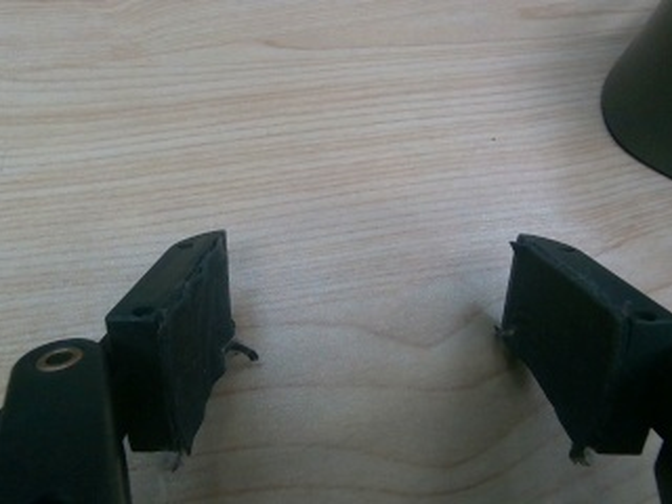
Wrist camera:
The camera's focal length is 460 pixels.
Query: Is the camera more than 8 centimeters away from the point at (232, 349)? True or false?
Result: true
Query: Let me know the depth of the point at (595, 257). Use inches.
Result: 4.5 inches
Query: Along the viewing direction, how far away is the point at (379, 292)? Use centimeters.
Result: 10.9 centimeters
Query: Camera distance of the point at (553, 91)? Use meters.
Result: 0.143 meters
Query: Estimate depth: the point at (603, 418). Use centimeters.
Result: 6.9 centimeters
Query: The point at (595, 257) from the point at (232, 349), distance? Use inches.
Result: 3.6 inches
